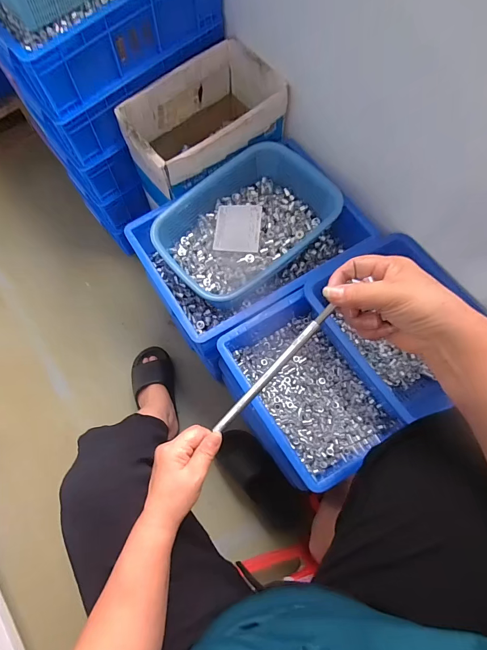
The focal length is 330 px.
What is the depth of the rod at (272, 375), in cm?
36.7
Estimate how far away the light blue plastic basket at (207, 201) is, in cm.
68.3
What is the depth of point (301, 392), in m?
0.567
